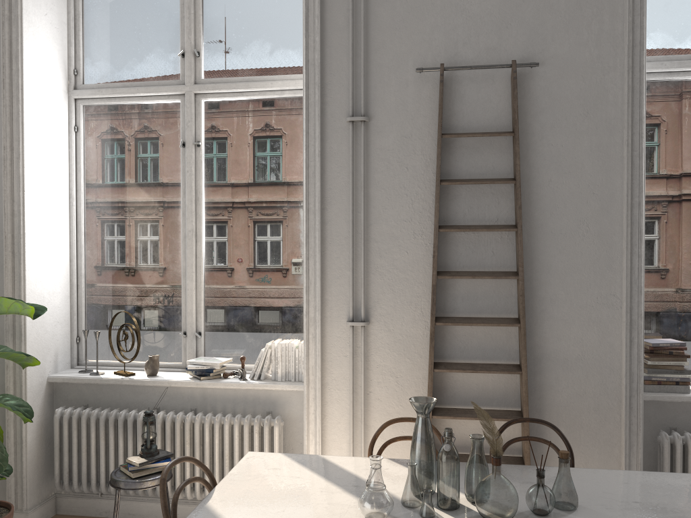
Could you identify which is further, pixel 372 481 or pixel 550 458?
pixel 550 458

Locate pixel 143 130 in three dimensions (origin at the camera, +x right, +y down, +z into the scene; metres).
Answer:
(-1.40, -0.93, 4.16)

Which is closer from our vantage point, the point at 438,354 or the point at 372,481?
the point at 372,481

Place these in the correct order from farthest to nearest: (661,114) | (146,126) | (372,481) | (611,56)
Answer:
(146,126)
(661,114)
(611,56)
(372,481)

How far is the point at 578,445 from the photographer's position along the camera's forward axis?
327 cm

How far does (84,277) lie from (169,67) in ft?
5.20

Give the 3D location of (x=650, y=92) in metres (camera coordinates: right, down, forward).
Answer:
(1.87, -1.05, 3.66)

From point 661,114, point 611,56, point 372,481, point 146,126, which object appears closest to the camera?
point 372,481

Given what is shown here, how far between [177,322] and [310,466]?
1808 mm

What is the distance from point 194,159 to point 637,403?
310cm

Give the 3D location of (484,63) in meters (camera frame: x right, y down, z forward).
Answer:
(0.77, -1.11, 3.31)

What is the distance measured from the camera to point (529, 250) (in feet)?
10.8

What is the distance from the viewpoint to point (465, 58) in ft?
10.9

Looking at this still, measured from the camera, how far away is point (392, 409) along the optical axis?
3.42m

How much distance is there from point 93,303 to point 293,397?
1625mm

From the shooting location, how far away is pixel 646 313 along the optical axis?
3689 mm

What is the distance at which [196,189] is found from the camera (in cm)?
409

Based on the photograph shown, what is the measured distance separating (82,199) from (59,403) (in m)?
1.41

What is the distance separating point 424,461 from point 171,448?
2.02 metres

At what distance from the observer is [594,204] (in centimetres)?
324

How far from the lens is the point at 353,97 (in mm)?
3389

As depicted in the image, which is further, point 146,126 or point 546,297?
point 146,126

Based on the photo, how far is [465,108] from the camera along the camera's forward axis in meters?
3.33
